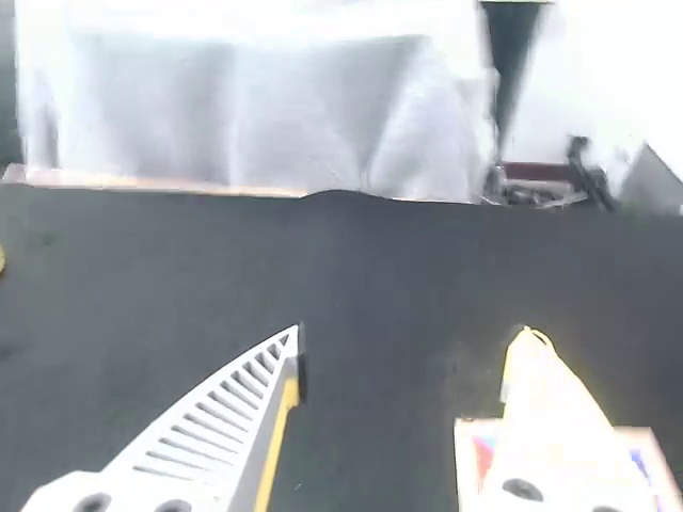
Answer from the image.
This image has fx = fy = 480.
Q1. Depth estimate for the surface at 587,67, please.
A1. 1628 mm.

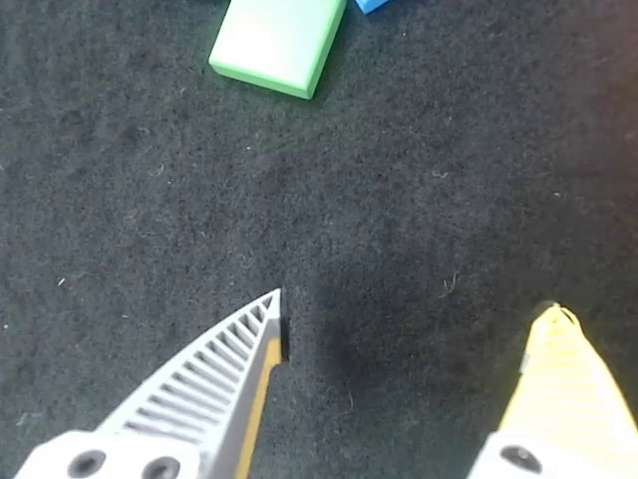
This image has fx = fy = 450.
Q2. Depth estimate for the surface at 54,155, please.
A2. 164 mm.

